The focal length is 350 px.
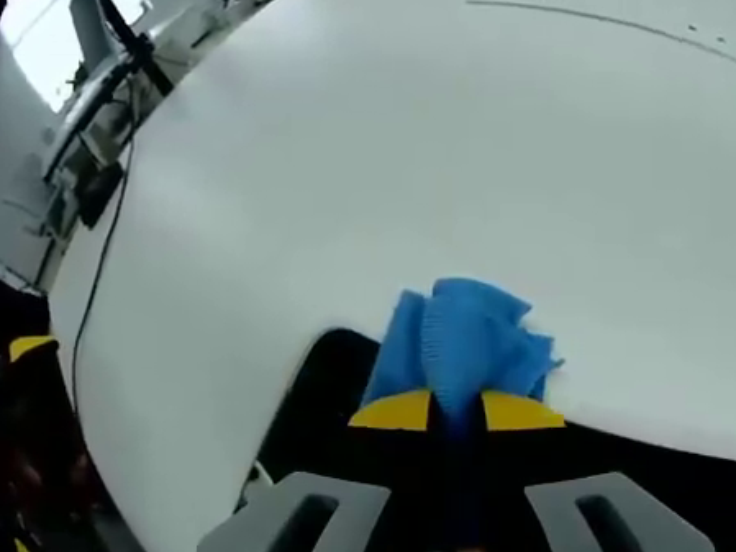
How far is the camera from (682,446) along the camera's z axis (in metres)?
0.08

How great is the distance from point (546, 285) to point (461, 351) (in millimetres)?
57

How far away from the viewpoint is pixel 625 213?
0.429 ft

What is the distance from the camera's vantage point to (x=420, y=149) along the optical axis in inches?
7.57

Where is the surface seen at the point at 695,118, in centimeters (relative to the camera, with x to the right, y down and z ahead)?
(20.4, -9.7, 12.7)

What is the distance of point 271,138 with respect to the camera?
256 millimetres

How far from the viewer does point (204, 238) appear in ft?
0.78

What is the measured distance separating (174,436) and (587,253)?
0.26 m

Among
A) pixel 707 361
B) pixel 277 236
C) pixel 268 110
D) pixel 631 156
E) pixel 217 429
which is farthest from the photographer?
pixel 268 110

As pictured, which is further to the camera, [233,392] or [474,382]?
[233,392]

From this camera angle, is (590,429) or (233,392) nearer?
(590,429)

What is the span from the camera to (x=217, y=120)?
0.32m

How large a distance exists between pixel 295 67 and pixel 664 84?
1.090ft

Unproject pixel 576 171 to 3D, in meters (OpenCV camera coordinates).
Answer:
(0.107, -0.054, 0.149)

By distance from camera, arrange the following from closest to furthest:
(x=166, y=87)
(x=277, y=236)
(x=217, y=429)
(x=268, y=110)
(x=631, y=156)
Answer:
(x=631, y=156) < (x=217, y=429) < (x=277, y=236) < (x=268, y=110) < (x=166, y=87)

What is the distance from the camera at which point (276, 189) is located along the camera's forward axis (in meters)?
0.23

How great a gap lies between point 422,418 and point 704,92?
277mm

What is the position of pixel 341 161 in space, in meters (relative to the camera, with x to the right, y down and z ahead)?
(-0.018, -0.072, 0.212)

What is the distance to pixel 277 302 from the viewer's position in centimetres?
18.7

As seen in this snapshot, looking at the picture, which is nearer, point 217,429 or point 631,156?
point 631,156

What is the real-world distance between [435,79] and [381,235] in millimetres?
131

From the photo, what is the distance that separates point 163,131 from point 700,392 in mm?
563

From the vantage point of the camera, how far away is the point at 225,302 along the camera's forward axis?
0.20 metres
